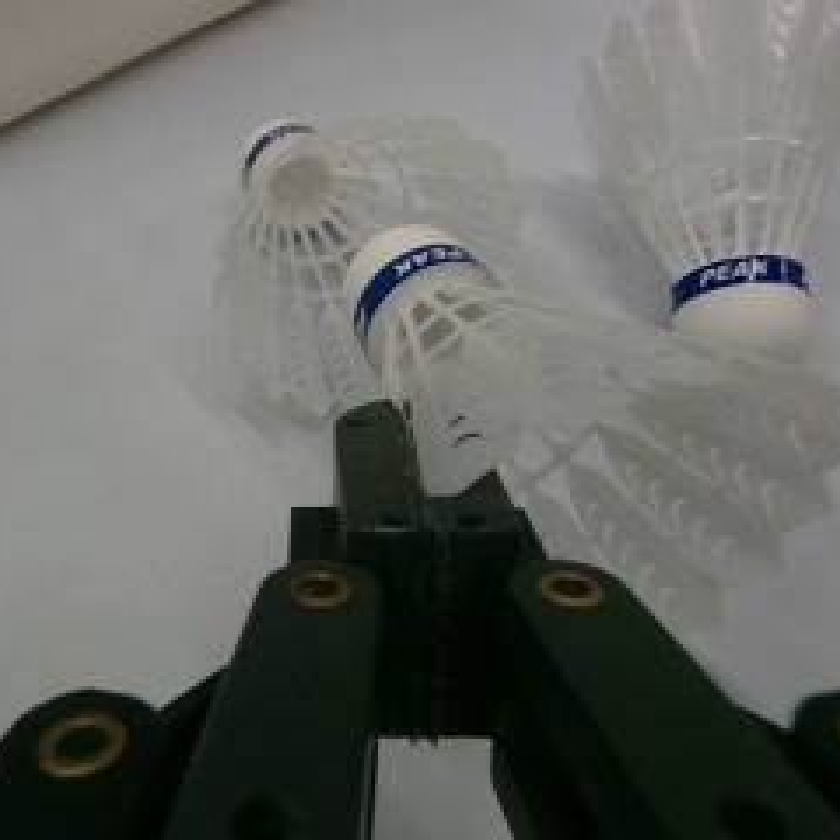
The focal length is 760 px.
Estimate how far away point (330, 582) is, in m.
0.074
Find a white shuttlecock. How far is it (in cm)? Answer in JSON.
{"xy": [726, 78], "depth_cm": 15.1}
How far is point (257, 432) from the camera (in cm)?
16.6
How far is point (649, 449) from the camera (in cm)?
9.9
